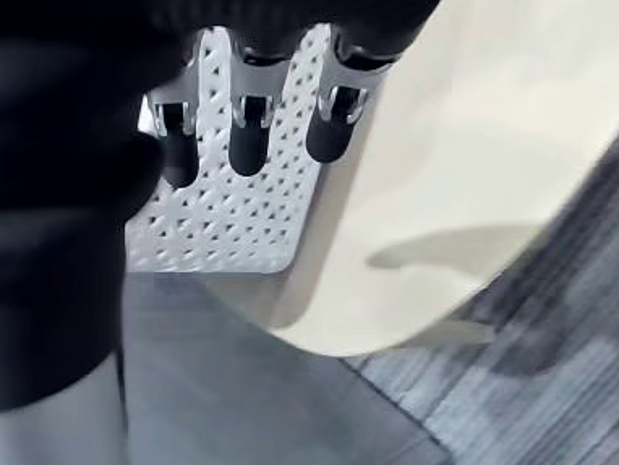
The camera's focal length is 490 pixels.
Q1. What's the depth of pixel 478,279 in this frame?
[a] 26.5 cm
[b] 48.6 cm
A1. [a]

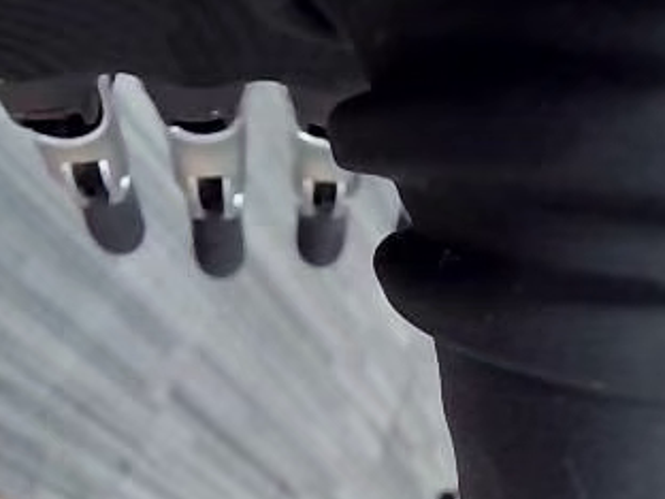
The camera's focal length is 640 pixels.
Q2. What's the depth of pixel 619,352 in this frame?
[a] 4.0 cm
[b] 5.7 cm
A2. [b]

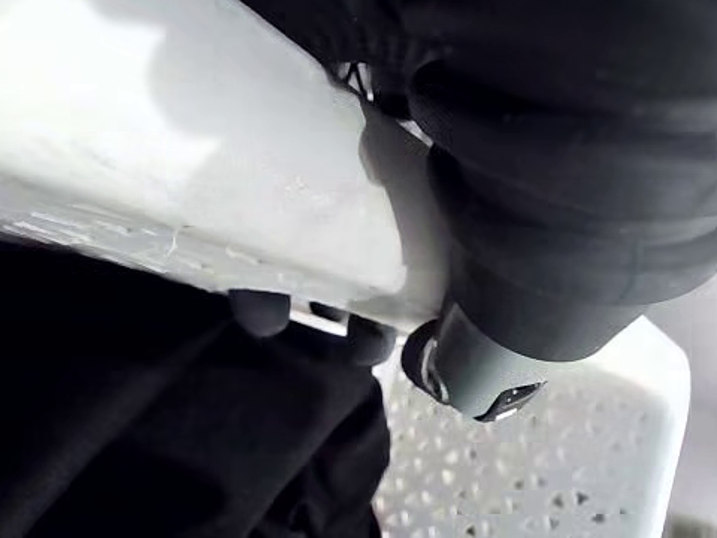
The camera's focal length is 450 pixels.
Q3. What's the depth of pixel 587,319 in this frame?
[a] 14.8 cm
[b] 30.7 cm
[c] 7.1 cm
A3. [c]

